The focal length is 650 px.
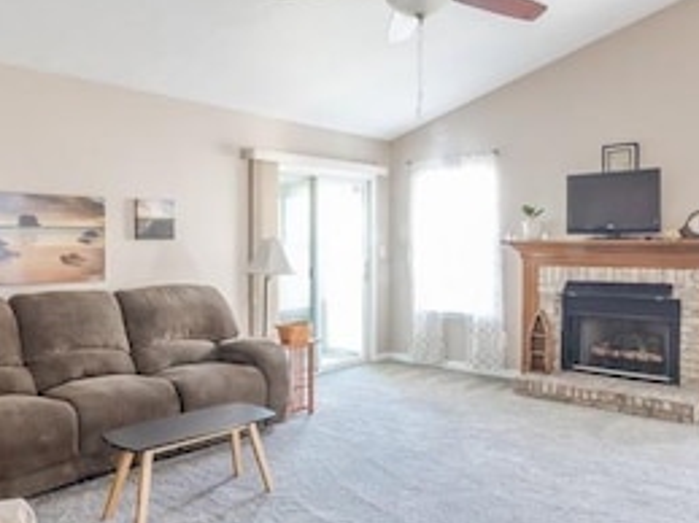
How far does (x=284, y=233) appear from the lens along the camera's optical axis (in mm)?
6875

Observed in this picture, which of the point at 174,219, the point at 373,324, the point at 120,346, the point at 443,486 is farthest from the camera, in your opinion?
the point at 373,324

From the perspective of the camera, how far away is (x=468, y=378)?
6.22 meters

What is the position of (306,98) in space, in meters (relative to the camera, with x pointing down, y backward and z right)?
(-1.41, -5.65, -0.35)

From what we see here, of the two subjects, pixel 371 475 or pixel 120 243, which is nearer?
pixel 371 475

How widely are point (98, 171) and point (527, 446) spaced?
3.56 metres

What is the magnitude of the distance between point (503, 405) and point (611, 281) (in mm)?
1427

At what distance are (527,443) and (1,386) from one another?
3.21m

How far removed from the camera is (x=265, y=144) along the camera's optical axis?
5.93 meters

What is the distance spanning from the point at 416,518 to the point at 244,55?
11.1 ft

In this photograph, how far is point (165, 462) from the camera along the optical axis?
158 inches

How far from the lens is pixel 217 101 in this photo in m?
5.44

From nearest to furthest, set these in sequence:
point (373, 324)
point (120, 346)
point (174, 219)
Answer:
point (120, 346) → point (174, 219) → point (373, 324)

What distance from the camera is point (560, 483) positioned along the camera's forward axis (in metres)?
3.52

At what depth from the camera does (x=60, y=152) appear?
15.1ft

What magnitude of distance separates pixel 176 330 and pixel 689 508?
3.42m

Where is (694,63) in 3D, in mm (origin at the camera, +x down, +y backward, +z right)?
(-1563, -4969, 2737)

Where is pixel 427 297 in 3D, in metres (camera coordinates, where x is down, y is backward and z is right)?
(0.38, -6.81, 0.85)

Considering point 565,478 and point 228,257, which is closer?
point 565,478

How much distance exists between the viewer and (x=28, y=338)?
4.11 meters

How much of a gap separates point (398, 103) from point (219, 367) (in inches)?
124

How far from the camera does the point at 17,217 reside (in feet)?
14.3
